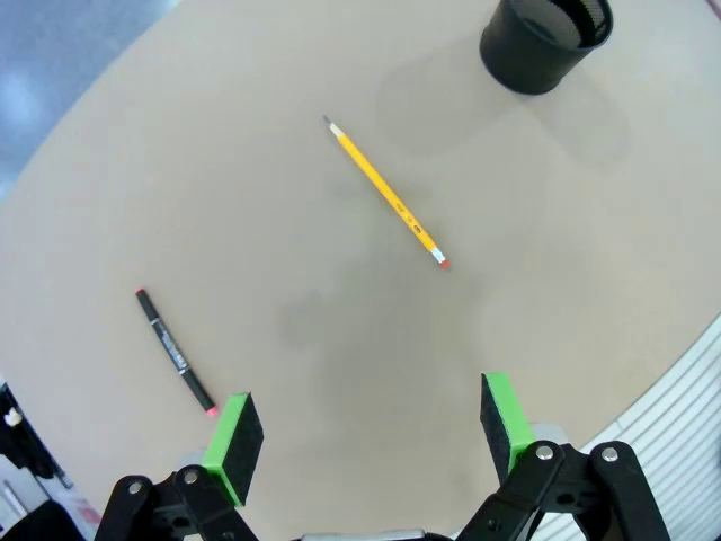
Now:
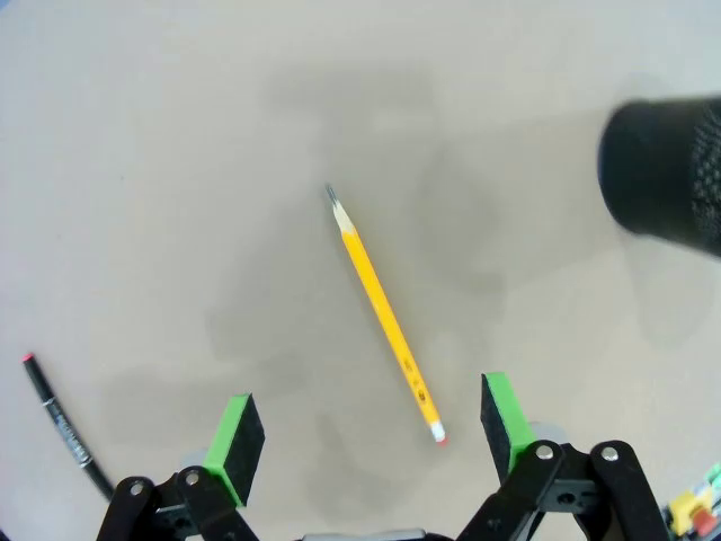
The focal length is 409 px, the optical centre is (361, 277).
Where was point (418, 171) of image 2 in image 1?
[372, 96]
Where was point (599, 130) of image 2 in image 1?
[475, 43]
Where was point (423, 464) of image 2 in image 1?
[441, 294]
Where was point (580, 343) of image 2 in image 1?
[521, 174]
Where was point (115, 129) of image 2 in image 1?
[196, 121]
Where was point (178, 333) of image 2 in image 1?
[251, 230]
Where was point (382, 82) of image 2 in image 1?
[339, 58]
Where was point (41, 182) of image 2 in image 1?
[149, 164]
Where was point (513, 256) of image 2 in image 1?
[445, 127]
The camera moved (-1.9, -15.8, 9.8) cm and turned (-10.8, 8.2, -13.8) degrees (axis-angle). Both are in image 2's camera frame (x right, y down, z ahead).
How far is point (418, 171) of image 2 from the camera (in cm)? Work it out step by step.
Same point in image 1: (372, 96)
Lens distortion: too large to triangulate
Depth ≈ 19.2 cm
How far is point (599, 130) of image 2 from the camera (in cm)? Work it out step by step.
Same point in image 1: (475, 43)
Lens distortion: too large to triangulate
Depth ≈ 18.9 cm
